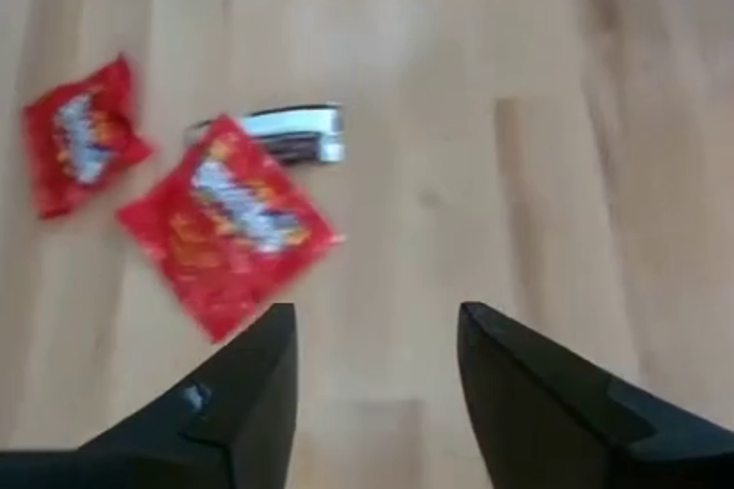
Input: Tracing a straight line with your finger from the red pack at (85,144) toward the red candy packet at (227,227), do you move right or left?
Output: Right
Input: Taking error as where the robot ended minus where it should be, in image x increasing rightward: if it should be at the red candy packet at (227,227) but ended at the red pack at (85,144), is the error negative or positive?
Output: Negative
